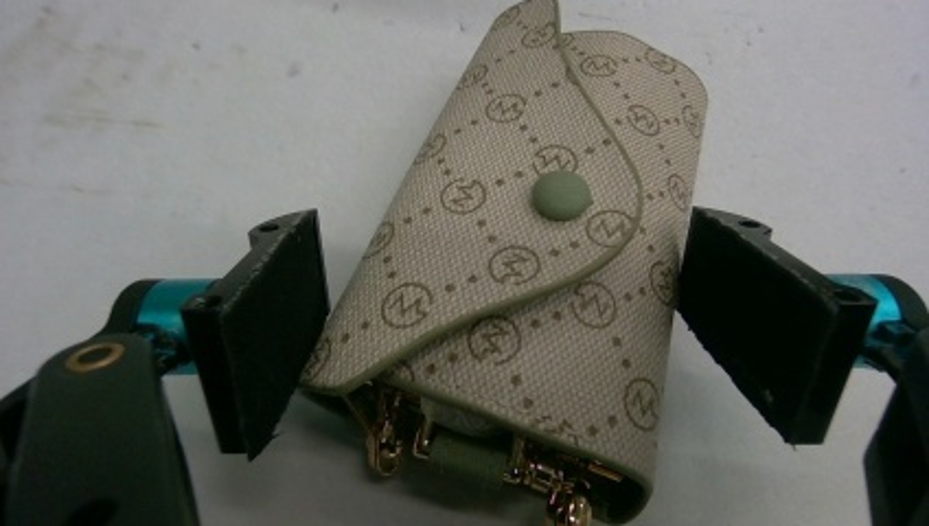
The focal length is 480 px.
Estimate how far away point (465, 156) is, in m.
0.092
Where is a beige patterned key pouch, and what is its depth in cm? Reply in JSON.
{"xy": [491, 353], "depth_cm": 7.4}
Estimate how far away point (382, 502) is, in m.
0.086
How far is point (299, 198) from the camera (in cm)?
11.7
